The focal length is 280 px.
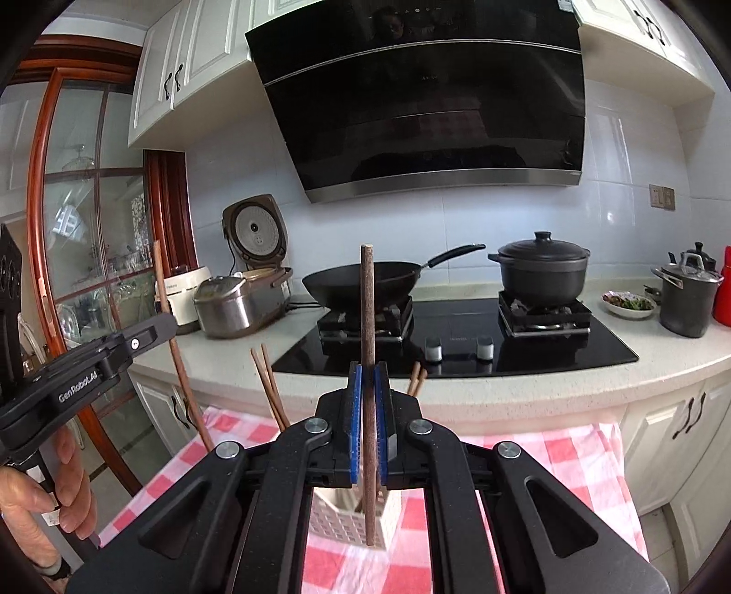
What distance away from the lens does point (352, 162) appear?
2.543ft

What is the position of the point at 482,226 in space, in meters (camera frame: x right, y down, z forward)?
(0.386, -0.252, 0.868)

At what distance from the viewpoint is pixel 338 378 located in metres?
0.529

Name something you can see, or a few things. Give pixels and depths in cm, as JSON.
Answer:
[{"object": "basket", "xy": [341, 519], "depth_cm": 24.3}]

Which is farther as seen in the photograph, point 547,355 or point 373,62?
point 373,62

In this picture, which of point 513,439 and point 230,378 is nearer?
point 513,439

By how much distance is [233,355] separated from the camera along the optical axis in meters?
0.685

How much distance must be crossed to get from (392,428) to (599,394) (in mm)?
469

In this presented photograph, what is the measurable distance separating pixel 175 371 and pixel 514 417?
2.612 feet

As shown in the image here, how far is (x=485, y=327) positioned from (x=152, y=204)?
150.1cm

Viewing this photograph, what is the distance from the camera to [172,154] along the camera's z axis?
1029 millimetres

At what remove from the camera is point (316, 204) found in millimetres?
994

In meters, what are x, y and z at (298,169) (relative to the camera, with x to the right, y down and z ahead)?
(-0.220, -0.423, 0.814)

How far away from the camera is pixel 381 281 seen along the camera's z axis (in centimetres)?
59.5

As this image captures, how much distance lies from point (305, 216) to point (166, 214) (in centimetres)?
79.3

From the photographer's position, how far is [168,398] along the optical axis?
704 millimetres

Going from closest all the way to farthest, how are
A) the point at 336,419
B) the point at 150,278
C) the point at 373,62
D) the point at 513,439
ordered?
1. the point at 336,419
2. the point at 513,439
3. the point at 373,62
4. the point at 150,278

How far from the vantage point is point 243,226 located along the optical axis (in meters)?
0.978
